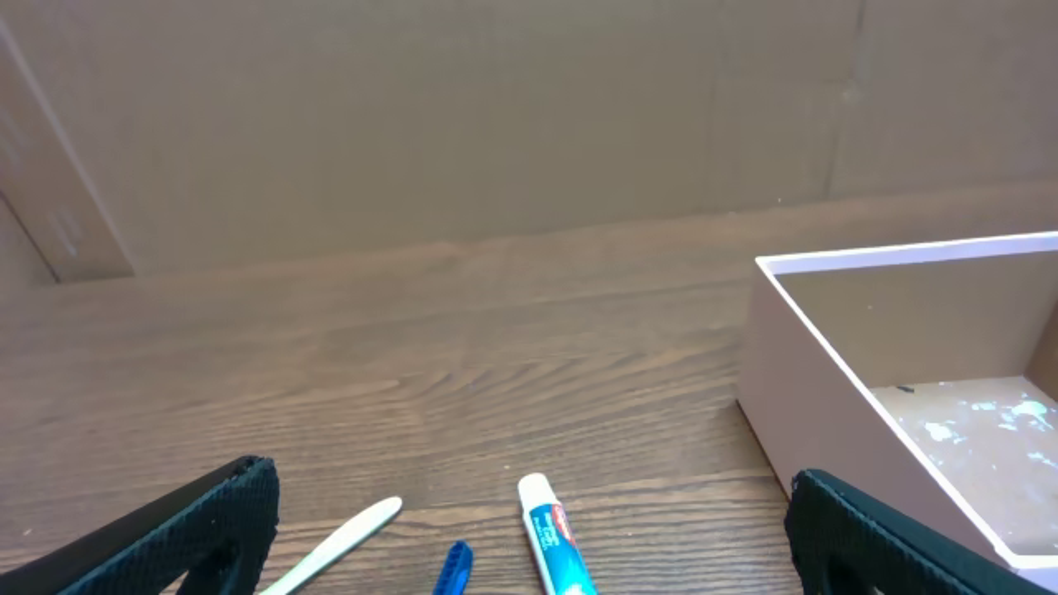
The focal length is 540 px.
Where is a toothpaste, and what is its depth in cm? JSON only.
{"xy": [559, 562], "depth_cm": 23.9}
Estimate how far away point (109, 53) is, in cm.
49.3
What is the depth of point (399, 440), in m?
0.347
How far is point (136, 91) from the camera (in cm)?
51.1
